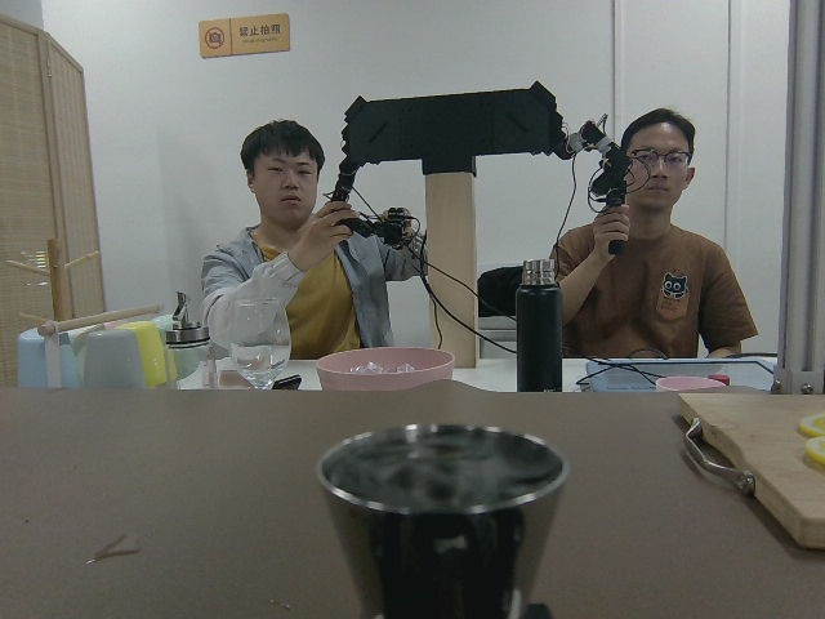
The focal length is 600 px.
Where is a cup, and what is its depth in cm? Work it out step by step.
Location: (442, 510)
Edge pixels: (334, 522), (551, 522)
Size in pixels = 551 - 334 = 217 px
Physical size ≈ 5.2 cm
Distance = focal length × physical size / size in pixels = 600 × 5.2 / 217 = 14.4 cm
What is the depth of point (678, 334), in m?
1.528
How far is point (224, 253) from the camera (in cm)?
152.9
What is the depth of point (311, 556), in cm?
30.6
